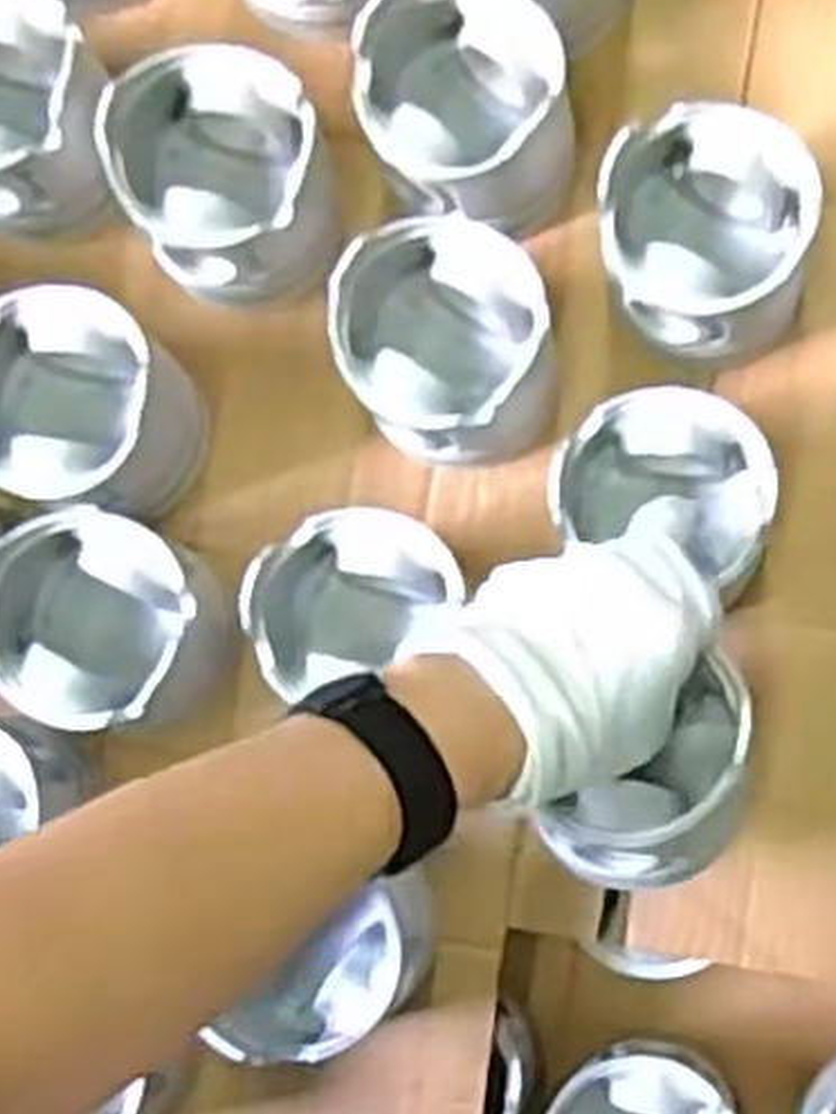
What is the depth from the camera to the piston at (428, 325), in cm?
66.6
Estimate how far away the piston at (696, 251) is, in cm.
65.9
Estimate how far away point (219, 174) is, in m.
0.62
